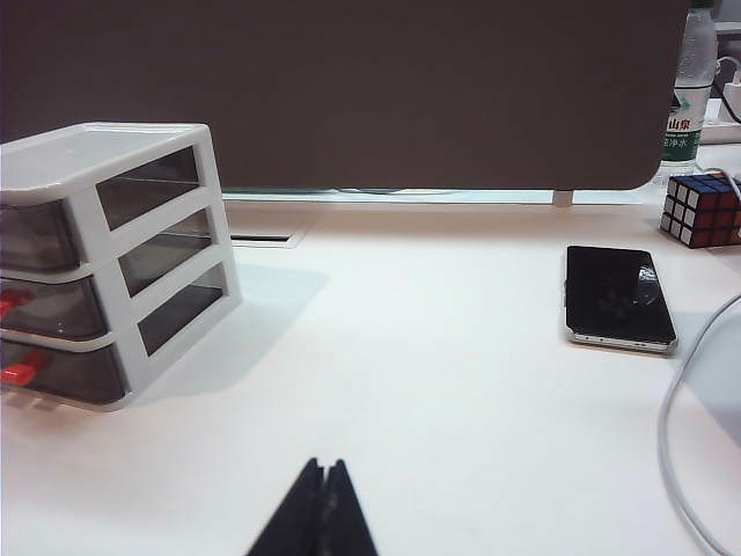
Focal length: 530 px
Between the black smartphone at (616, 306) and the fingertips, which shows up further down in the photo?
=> the fingertips
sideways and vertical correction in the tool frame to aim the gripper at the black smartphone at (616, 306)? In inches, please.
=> 7.7 inches right, 6.3 inches down
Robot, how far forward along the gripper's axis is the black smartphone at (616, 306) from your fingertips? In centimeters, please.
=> about 29.2 centimeters
